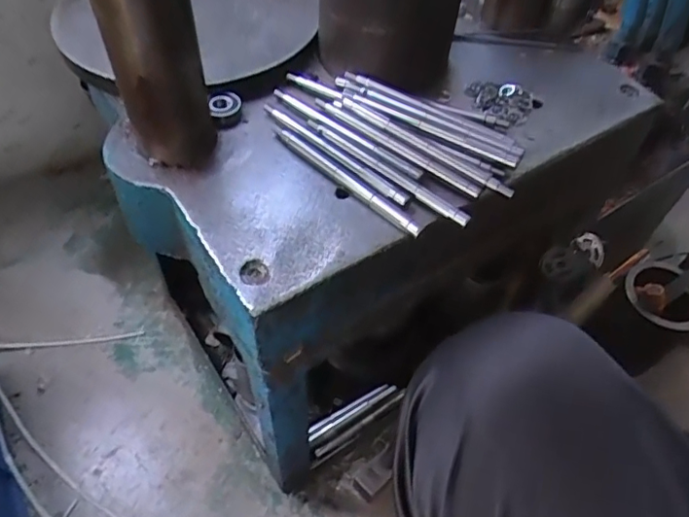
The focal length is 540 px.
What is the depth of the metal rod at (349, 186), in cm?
43.6
